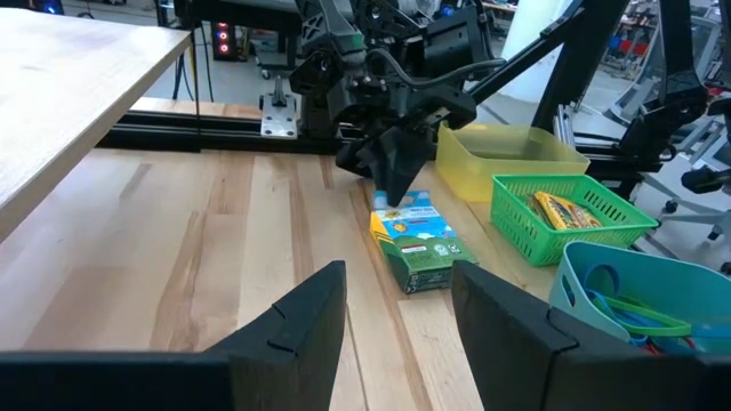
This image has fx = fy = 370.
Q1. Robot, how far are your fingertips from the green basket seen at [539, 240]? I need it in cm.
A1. about 30.9 cm

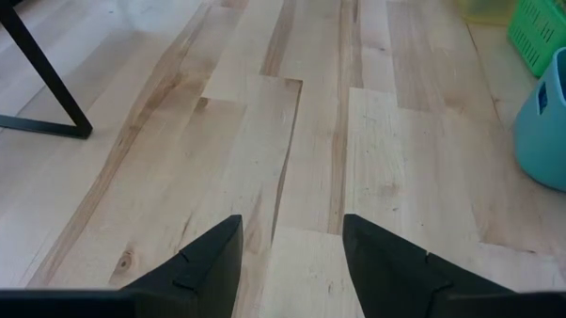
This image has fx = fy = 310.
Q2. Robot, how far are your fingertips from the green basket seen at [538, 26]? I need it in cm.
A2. about 35.2 cm

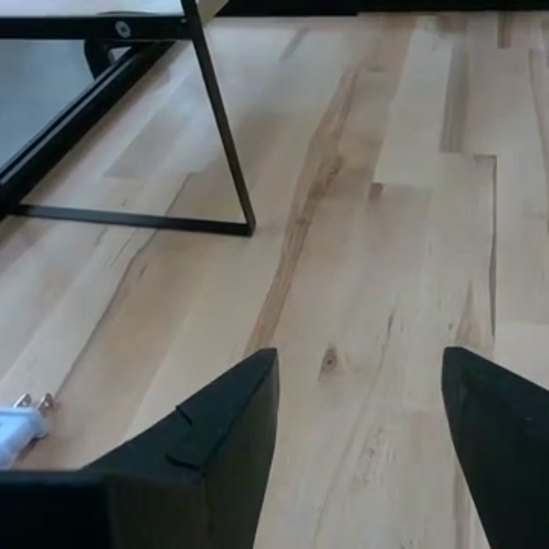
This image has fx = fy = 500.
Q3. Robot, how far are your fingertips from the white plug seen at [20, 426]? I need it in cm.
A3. about 20.4 cm

